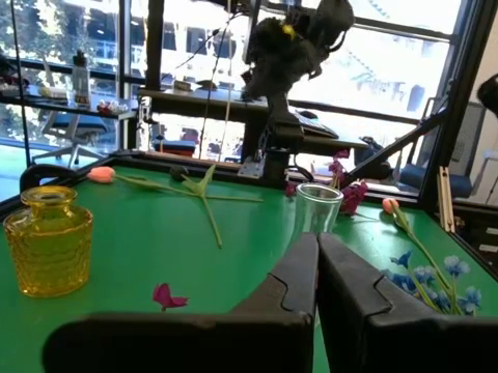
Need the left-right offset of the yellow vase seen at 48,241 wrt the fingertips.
23.0 cm left
